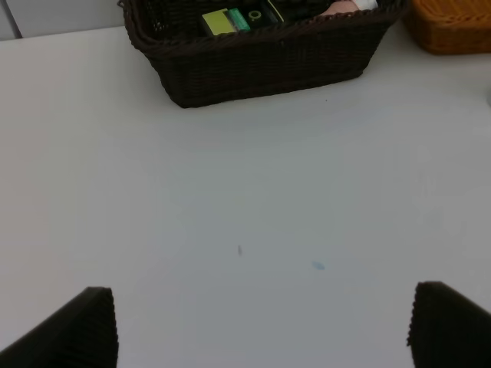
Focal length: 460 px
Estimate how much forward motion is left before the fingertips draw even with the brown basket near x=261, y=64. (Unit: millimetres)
Around 399mm to go.
